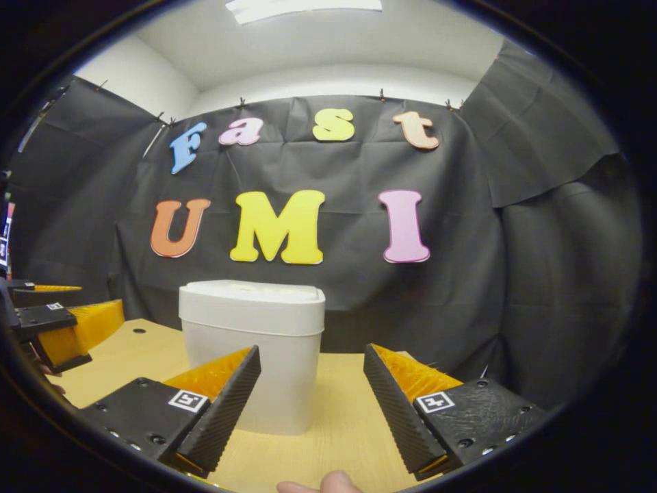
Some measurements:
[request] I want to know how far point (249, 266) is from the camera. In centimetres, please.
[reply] Its depth is about 78 centimetres.
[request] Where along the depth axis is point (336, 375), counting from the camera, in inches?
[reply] Point (336, 375) sits about 20 inches away.
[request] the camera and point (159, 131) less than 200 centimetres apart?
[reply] yes
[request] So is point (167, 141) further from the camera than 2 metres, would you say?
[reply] no
